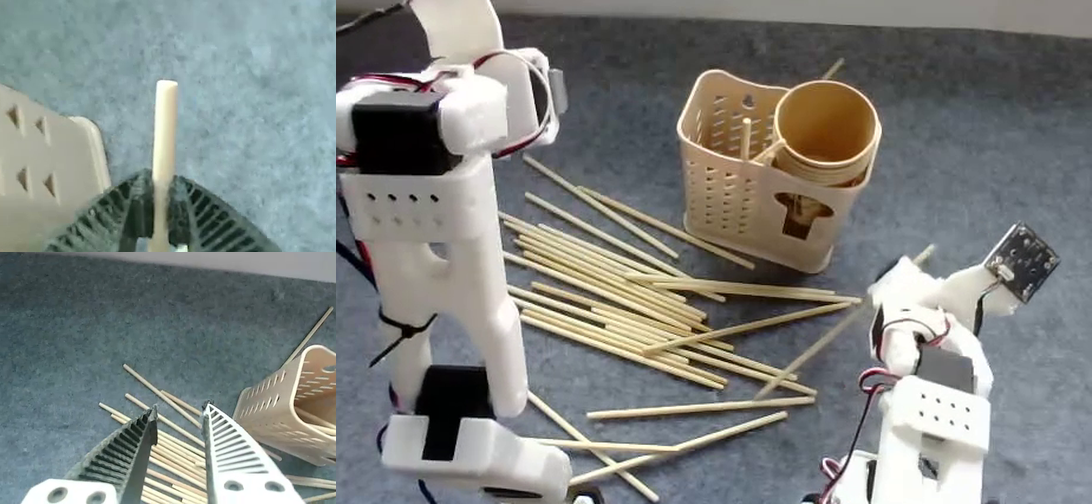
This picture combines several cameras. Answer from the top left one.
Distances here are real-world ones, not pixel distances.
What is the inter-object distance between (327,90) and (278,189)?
0.049 m

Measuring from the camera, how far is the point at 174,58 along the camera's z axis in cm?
22.3

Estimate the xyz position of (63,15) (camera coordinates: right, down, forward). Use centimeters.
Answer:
(-6.5, -7.0, 26.5)

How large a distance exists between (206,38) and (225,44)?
0.44 inches

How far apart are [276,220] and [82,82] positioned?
0.437 feet

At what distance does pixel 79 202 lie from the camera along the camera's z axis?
193 mm

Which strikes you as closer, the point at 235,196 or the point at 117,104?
the point at 235,196

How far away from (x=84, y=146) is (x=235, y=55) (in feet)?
0.292

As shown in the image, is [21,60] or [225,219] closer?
[225,219]

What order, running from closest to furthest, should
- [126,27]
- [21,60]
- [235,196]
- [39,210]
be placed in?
[39,210]
[235,196]
[126,27]
[21,60]

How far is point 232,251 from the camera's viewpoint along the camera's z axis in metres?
0.097

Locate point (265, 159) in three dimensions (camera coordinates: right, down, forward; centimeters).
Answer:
(4.4, 1.5, 18.9)

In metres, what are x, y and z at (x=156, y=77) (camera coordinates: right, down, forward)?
(-0.006, -0.026, 0.225)

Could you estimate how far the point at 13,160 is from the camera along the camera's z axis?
163 mm

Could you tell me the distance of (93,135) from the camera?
0.741 ft

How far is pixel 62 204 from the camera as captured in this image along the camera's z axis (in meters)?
0.181

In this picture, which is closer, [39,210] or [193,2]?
[39,210]

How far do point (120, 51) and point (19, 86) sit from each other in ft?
0.238

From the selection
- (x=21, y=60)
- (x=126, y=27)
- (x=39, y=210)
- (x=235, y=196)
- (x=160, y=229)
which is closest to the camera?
(x=160, y=229)

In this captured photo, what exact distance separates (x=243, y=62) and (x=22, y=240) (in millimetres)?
126

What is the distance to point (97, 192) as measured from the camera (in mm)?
209

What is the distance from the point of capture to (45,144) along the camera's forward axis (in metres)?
0.185

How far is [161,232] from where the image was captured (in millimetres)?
135
